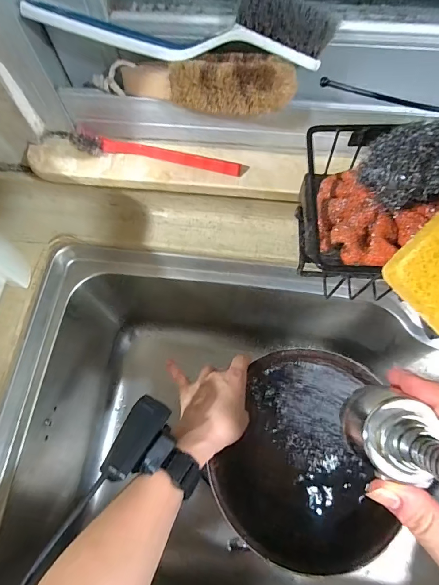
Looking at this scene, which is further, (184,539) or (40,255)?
(184,539)

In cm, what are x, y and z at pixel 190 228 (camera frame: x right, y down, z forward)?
(-3.6, -7.8, 42.8)

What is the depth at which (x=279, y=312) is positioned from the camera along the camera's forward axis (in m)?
0.52

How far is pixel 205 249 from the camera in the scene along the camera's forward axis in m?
0.43

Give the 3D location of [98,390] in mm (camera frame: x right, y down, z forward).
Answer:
(-180, 147, 529)

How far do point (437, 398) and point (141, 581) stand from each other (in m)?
0.25

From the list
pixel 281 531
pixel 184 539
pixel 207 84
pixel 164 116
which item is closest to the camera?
pixel 207 84

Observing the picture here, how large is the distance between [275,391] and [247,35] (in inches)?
15.36

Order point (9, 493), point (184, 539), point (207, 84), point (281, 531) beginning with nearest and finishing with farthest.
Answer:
point (207, 84)
point (9, 493)
point (281, 531)
point (184, 539)

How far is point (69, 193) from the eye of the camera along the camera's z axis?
1.434ft

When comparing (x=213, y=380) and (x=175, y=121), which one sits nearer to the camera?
(x=175, y=121)

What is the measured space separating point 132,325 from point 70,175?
29.9cm

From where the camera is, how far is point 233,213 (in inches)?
16.76

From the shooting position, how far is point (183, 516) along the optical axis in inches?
23.03

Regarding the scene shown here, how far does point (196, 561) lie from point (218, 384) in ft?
1.22

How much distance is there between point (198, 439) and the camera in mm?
329

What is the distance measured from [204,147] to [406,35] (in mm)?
197

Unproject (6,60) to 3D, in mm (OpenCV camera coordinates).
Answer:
(-181, -197, 300)

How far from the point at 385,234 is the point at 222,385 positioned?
251 mm

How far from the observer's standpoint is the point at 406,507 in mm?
179

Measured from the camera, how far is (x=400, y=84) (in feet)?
1.14

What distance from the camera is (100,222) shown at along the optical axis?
0.44 metres

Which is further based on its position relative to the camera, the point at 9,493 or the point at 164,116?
the point at 9,493
